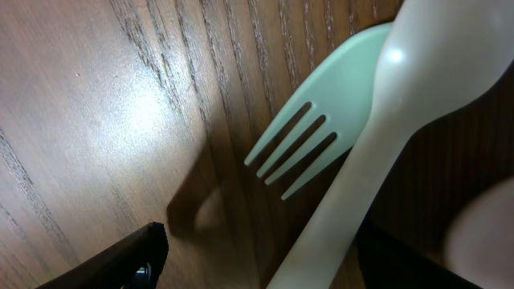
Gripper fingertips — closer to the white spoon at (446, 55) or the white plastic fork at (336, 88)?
The white plastic fork.
